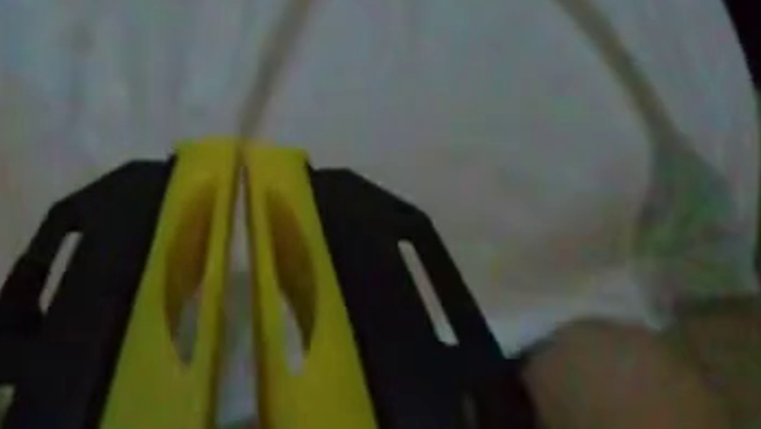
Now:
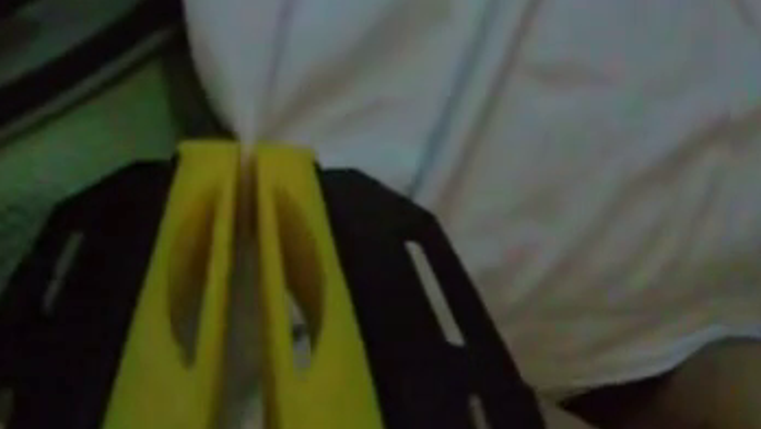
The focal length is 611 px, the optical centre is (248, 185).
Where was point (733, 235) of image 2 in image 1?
[559, 219]
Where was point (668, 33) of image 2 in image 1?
[448, 56]
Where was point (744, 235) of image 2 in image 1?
[573, 216]
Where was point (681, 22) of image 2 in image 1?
[463, 42]
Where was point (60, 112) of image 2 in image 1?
out of view
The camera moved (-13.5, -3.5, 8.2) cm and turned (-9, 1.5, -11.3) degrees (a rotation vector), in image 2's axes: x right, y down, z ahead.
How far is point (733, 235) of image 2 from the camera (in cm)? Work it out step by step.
In image 1: (559, 219)
Lens distortion: too large to triangulate
Depth by eye ≈ 37.7 cm
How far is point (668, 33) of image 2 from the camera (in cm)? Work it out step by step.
In image 1: (448, 56)
Lens distortion: too large to triangulate
Depth by eye ≈ 38.7 cm
